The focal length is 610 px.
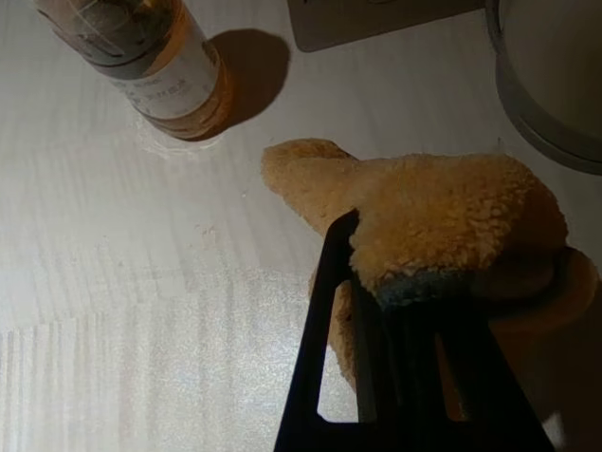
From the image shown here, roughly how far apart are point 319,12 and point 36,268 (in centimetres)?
26.4

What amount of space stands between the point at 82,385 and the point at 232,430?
0.108 m

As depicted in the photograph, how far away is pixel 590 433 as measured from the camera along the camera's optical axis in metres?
0.328

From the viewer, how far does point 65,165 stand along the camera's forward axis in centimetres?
45.0

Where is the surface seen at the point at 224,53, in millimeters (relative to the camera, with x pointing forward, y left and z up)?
(444, 54, 121)

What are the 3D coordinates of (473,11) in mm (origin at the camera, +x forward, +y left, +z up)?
(410, -115, 142)

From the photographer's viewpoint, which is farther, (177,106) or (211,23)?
(211,23)

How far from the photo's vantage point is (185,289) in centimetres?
40.6

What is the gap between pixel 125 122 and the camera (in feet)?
1.470

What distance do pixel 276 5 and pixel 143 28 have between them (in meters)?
0.150

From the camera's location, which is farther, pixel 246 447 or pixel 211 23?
pixel 211 23

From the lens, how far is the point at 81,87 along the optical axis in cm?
46.4

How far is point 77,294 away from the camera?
0.422 m

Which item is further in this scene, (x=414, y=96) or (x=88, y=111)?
(x=88, y=111)

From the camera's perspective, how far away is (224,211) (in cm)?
41.4

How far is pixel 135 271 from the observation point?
0.417 m

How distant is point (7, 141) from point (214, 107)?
0.561 ft

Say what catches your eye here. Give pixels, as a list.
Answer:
- cloth (430,211)
